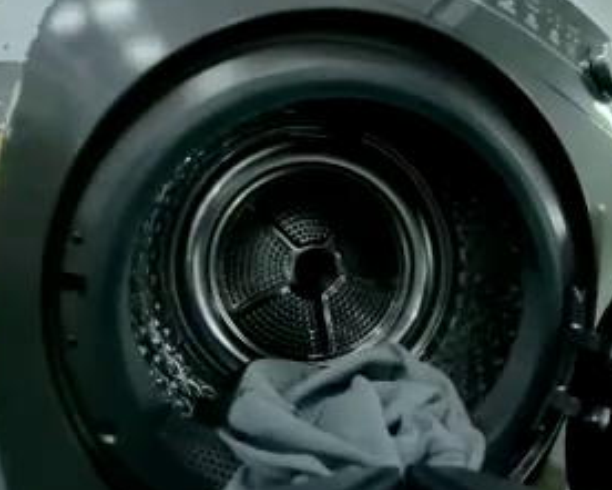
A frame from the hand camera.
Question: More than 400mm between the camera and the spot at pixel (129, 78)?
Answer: No.

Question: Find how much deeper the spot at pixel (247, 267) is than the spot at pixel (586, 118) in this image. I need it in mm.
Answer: Roughly 463mm.

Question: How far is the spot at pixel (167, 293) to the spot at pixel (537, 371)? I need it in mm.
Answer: Roughly 624mm.

